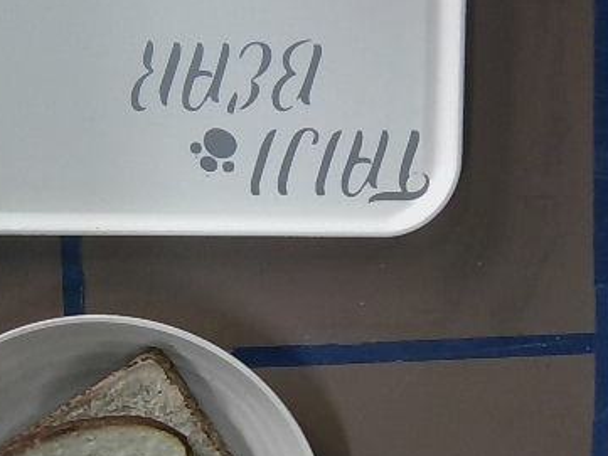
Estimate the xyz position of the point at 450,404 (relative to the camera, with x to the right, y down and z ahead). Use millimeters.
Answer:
(69, 84, 361)

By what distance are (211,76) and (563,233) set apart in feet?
0.58

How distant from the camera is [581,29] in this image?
1.173 feet

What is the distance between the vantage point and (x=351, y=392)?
360 mm

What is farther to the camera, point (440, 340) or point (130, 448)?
point (440, 340)

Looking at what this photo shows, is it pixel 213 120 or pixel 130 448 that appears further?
pixel 213 120

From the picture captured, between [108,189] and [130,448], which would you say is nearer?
[130,448]

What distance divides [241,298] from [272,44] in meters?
0.12

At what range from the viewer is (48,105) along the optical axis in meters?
0.35

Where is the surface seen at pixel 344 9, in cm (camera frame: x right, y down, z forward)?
(1.8, -9.7, 35.5)

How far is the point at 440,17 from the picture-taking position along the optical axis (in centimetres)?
35.2

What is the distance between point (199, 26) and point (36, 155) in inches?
3.65

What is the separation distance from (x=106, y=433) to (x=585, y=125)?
0.829ft

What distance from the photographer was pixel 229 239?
1.174 ft

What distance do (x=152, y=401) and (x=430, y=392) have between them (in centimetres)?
12.8

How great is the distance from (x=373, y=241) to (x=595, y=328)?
0.11m

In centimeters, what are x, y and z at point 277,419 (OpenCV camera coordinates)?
(-1.2, 8.4, 33.6)

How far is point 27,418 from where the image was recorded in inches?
13.97

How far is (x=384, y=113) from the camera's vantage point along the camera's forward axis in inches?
14.00

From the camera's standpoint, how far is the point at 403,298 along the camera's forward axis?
1.178 feet

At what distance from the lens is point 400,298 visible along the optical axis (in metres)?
0.36
